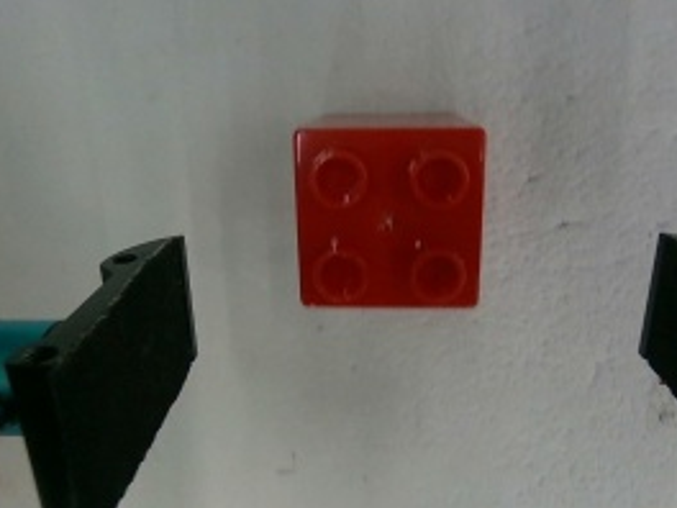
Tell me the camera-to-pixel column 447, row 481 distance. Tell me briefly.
Depth: 15.9 cm.
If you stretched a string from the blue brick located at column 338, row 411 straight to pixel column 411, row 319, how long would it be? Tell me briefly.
This photo doesn't show any blue brick.
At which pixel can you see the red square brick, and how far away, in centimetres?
column 391, row 214, 9.2 cm
